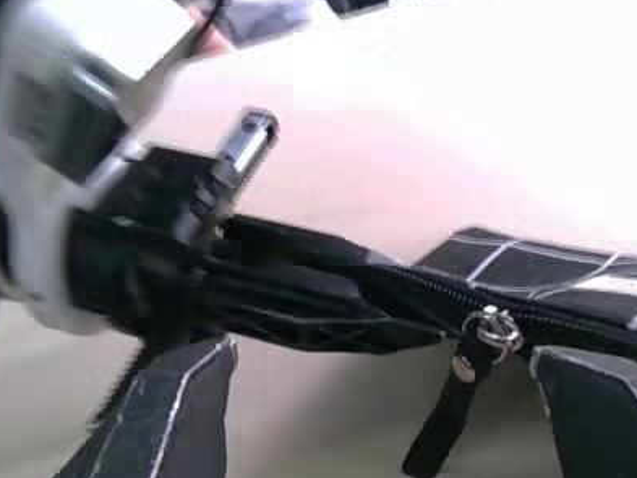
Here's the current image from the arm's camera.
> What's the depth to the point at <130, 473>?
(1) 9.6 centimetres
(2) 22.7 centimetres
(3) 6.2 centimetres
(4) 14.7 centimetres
3
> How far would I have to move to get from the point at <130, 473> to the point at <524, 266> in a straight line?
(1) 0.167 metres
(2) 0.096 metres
1
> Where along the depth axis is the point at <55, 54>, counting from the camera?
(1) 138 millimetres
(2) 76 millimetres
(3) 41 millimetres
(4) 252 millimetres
1
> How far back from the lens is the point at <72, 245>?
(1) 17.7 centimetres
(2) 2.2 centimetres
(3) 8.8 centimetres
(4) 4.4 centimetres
1
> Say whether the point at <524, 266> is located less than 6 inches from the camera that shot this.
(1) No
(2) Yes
1
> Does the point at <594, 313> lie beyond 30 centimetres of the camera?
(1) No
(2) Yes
1
